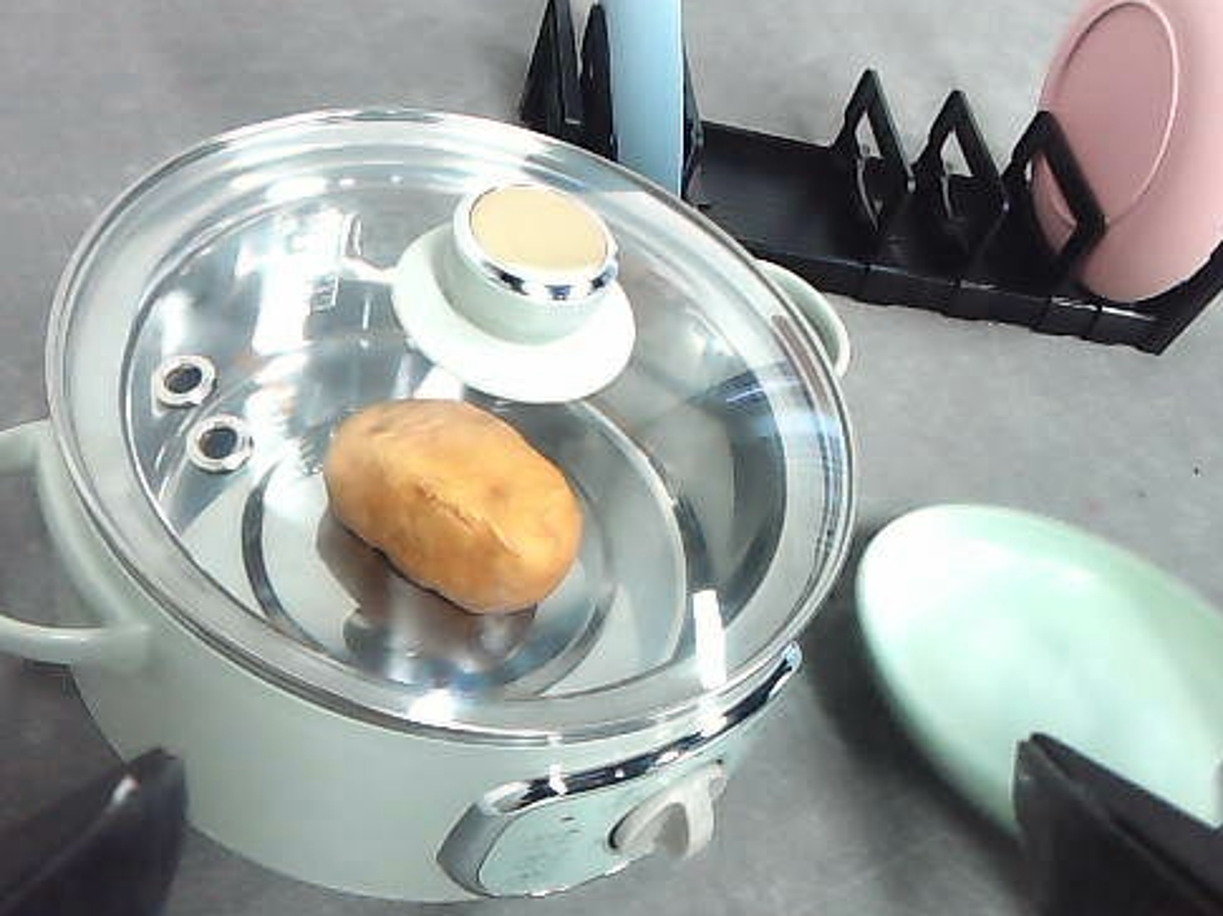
length of the potato: 91 millimetres.
the potato depth estimate: 370 millimetres.
gripper opening for the potato: 61 millimetres.
Euclidean distance the plate @ column 1014, row 624 to the potato @ column 437, row 483: 281 millimetres.
